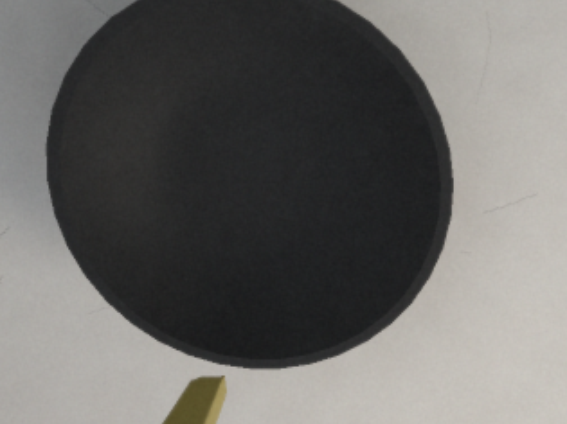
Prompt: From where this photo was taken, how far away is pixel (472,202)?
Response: Around 16.3 cm.

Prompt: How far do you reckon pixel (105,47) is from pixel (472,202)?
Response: Around 9.8 cm.

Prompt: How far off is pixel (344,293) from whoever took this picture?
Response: Around 16.2 cm.

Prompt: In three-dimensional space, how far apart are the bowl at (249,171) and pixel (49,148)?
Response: Around 4.6 cm.

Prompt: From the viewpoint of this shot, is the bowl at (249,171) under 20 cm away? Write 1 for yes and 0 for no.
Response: 1

